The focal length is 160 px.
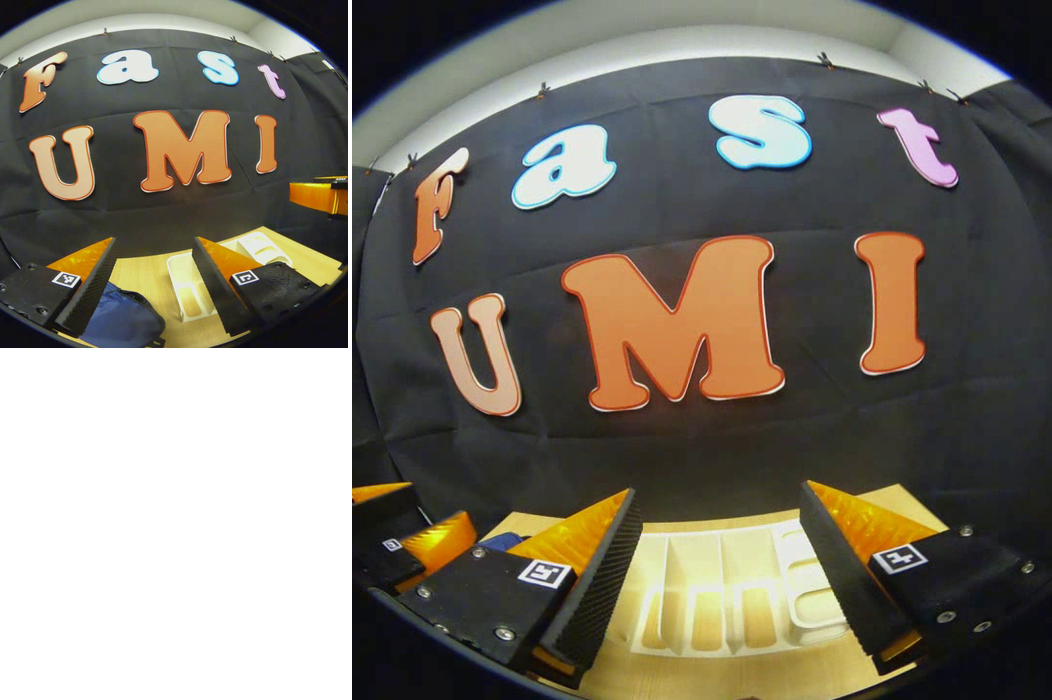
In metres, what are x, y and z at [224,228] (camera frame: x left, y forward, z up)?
(-0.255, 0.692, -0.297)

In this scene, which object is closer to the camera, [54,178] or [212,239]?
[54,178]

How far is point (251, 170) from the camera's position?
62.2 cm

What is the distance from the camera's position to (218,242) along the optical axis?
2.343ft

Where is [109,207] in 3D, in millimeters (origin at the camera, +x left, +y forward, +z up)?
(253, 555, -152)

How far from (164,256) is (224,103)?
2.698 ft

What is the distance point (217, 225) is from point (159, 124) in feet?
1.818

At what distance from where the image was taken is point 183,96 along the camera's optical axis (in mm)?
517

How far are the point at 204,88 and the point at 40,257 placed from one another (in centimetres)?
122.5

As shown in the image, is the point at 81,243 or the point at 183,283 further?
the point at 81,243

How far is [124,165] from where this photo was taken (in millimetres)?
527

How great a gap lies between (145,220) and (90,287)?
568 mm

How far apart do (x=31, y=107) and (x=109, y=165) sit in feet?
1.664

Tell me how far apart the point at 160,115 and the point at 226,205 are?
0.500 metres

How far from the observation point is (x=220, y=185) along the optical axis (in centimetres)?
62.0

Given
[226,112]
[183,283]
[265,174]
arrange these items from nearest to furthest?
[183,283]
[226,112]
[265,174]

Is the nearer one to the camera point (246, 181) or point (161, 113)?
point (161, 113)

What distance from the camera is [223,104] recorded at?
54.3 cm

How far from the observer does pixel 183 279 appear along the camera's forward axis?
42.6 centimetres

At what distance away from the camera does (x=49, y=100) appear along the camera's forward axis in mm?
417

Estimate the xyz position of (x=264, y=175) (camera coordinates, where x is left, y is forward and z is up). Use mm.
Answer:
(-438, 651, -7)

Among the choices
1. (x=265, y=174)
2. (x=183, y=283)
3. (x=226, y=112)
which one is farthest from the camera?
(x=265, y=174)

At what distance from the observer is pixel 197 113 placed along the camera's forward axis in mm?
534
